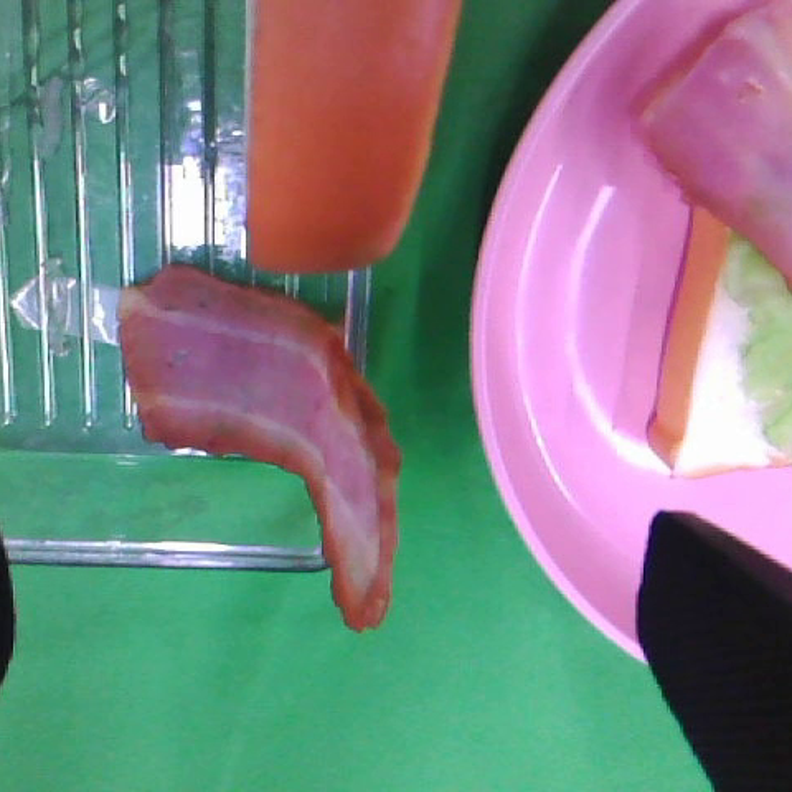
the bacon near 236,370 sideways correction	left: 2.2 centimetres
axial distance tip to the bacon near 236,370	10.2 centimetres
